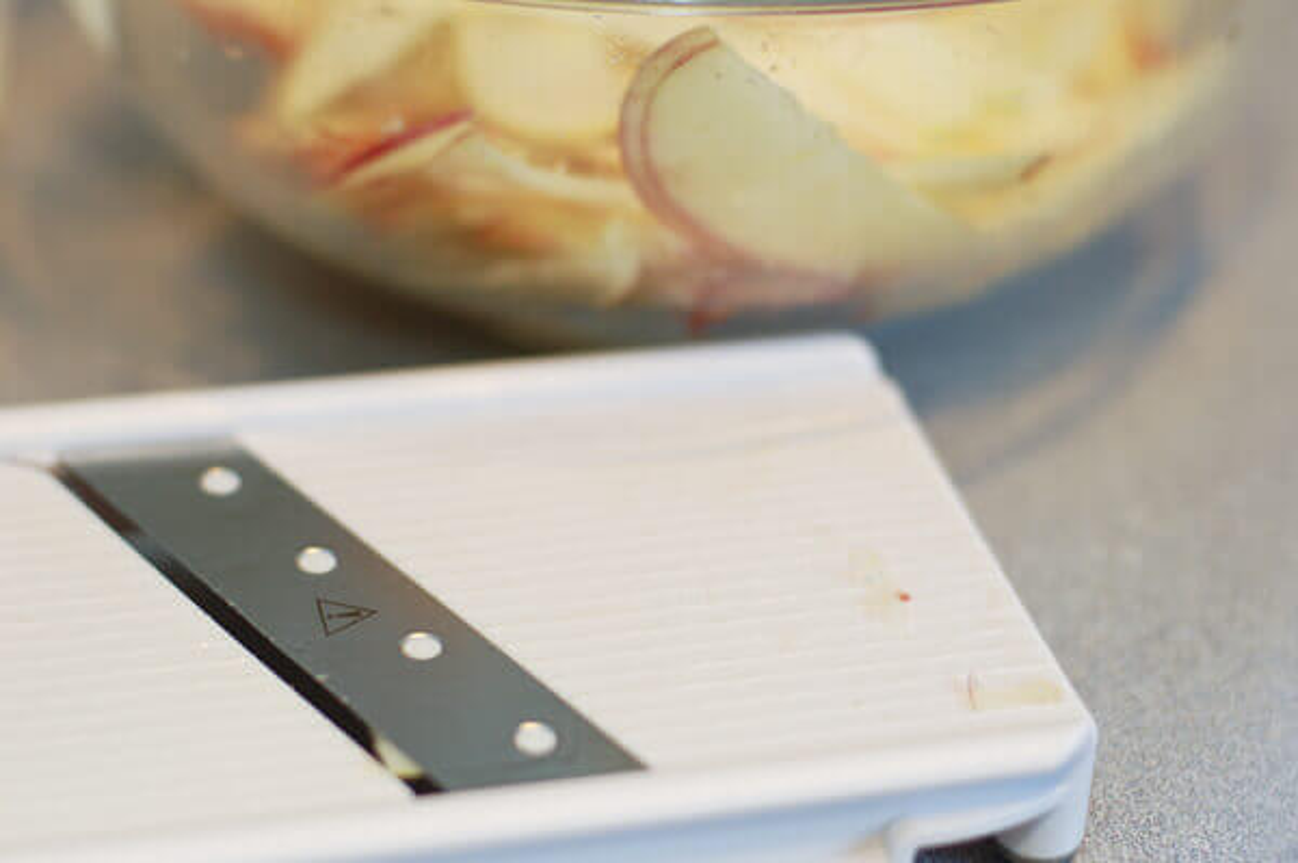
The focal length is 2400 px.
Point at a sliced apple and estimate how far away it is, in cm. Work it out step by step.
Pixel: (764, 171)
Endpoints: (630, 94), (942, 254)
Span in pixels = √((942 - 630)² + (254 - 94)²) = 351 px
Actual span ≈ 5.2 cm
Depth = focal length · actual span / span in pixels = 2400 · 5.2 / 351 = 35.6 cm
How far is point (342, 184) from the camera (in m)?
0.37
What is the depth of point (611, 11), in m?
0.34
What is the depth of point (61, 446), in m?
0.36
